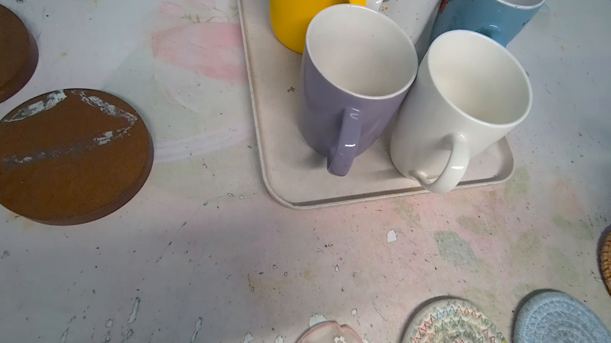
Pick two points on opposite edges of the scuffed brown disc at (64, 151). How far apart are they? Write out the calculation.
Physical size ≈ 11.0 cm
Endpoints: (49, 93), (84, 222)
Size in the image = √((84 − 49)² + (222 − 93)²) = 134 px
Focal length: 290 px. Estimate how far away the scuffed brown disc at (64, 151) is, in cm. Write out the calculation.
Depth = focal length × physical size / size in the image = 290 × 11.0 / 134 = 23.8 cm
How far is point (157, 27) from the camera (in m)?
0.29
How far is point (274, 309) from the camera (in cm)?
22.5
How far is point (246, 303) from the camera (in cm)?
22.3
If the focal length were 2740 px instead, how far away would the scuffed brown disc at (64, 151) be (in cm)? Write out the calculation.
Depth = focal length × physical size / size in the image = 2740 × 11.0 / 134 = 224.9 cm
